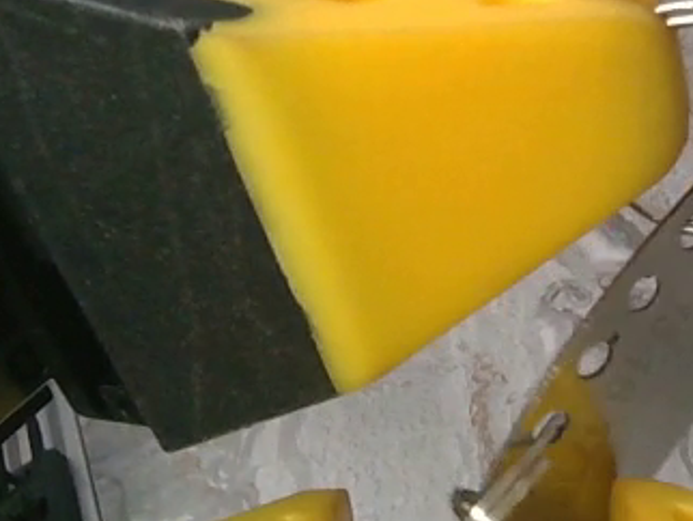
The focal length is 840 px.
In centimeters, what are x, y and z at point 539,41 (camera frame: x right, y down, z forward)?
(1.5, -1.7, 6.5)

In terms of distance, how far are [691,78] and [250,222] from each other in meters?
0.510

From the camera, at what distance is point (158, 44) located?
65mm

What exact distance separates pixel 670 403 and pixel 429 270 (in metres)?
0.037

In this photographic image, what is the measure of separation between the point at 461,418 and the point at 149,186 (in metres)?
0.370

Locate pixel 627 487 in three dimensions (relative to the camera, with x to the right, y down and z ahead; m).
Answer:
(0.029, 0.024, 0.086)

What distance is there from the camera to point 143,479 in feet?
1.658

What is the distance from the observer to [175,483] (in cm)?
49.1

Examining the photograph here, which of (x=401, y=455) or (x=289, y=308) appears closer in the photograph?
(x=289, y=308)

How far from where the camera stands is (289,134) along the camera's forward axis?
0.065 meters

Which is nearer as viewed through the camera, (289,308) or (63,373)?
(289,308)

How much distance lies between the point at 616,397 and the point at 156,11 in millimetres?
59

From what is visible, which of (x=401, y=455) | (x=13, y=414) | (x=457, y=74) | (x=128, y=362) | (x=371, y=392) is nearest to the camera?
(x=457, y=74)

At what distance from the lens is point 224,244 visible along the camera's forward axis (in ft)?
0.244

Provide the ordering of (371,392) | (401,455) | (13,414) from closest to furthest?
(13,414), (401,455), (371,392)

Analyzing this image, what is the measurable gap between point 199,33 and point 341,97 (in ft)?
0.037

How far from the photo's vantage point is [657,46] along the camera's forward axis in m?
0.067

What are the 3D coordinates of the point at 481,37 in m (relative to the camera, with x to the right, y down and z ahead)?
(0.010, -0.017, 0.064)

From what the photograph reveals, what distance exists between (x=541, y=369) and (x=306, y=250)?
371 mm

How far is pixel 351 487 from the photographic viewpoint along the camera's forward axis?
432mm

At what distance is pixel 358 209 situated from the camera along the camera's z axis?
6.9 centimetres

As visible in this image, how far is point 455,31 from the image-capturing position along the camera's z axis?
6.4cm
